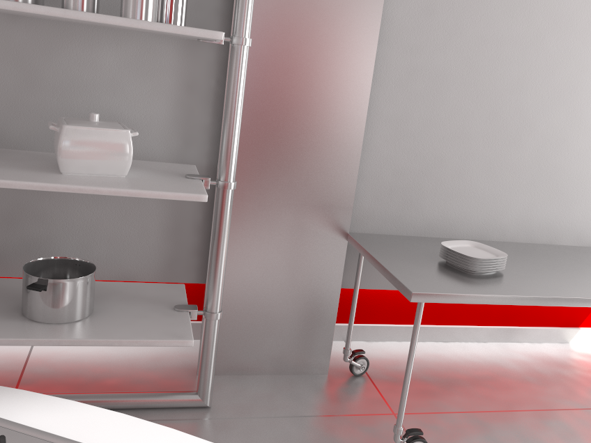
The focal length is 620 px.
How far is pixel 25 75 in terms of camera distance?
91.0 inches

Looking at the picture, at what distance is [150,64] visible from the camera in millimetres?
2398

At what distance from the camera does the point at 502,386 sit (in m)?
2.96

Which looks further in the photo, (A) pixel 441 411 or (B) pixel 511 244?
(B) pixel 511 244

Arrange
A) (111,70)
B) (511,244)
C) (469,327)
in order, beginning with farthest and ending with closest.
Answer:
(469,327)
(511,244)
(111,70)

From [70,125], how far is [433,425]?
1.81 meters

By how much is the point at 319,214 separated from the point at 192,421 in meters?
0.97

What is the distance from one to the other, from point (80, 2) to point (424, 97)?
4.83 ft

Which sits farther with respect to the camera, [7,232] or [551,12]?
[551,12]

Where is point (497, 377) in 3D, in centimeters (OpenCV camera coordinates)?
(100, 77, 306)

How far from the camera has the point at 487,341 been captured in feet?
11.4

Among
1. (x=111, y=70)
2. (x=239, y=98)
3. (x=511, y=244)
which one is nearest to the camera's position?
(x=239, y=98)

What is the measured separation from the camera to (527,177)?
292 cm

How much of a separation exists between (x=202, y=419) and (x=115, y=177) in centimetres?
100

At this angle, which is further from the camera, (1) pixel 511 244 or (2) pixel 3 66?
(1) pixel 511 244

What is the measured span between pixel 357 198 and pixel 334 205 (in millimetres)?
146

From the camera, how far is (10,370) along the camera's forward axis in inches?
102

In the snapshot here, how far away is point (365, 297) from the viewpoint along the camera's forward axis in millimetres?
3228

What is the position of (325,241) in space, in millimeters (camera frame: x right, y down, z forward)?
(129, 86, 2689)

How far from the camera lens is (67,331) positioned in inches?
81.6

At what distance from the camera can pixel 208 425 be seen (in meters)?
2.37

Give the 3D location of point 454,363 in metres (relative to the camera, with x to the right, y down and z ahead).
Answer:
(0.81, 0.73, 3.14)

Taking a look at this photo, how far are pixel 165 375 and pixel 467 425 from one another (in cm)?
130
